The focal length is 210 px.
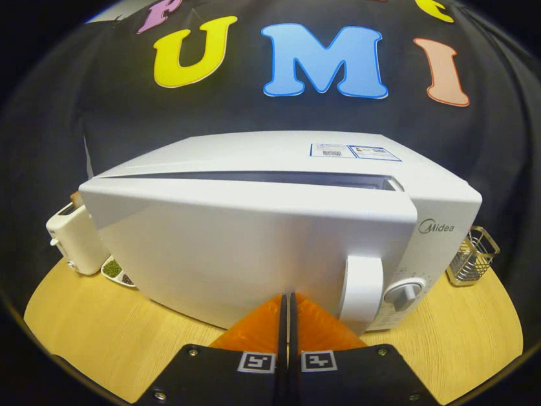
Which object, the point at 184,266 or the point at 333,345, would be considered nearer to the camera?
the point at 333,345

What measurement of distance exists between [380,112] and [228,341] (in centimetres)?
61.0

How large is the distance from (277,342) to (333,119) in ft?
1.85

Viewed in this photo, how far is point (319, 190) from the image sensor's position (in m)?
0.11

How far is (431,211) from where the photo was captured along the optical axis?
102 millimetres

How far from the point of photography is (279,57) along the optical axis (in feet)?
1.46

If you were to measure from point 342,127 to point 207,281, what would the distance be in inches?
20.58

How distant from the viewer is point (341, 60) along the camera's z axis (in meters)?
0.42

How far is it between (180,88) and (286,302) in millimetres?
692

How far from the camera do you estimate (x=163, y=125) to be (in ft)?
1.91

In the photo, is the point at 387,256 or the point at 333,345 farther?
the point at 387,256

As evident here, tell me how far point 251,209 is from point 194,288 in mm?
133

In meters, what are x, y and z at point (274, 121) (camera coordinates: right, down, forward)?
(0.006, -0.253, 0.539)

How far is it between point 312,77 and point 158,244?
1.821 ft

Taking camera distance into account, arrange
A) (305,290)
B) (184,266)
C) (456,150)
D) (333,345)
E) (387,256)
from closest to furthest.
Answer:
(333,345) < (387,256) < (305,290) < (184,266) < (456,150)

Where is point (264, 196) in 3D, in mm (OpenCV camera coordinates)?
(-3, -4, 109)

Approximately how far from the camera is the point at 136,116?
1.879ft

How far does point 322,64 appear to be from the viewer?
436 mm

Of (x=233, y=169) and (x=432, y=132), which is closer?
(x=233, y=169)

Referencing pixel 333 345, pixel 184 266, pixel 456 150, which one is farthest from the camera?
pixel 456 150

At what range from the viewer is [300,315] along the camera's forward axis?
0.11 metres

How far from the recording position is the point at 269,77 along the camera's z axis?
482 mm

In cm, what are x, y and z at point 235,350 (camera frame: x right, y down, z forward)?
(-1.8, 7.7, 7.4)
